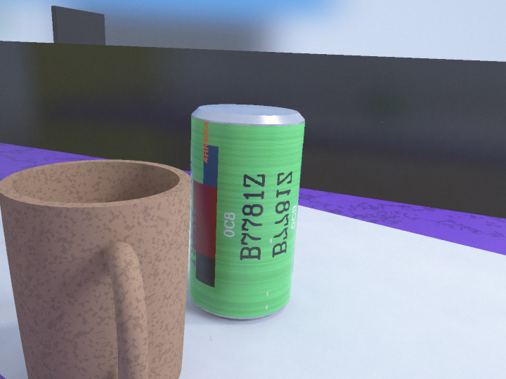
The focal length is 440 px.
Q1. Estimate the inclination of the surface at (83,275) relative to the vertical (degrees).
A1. 1

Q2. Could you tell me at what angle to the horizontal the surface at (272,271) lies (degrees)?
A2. 90

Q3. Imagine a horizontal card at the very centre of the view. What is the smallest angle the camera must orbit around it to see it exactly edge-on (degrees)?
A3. 16

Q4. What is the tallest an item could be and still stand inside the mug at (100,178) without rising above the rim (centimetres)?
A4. 9.1

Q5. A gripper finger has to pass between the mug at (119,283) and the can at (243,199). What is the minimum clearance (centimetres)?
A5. 2.6

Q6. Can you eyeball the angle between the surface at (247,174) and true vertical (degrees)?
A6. 0

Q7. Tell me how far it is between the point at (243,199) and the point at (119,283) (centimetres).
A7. 10.5

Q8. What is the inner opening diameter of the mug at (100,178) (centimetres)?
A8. 6.7

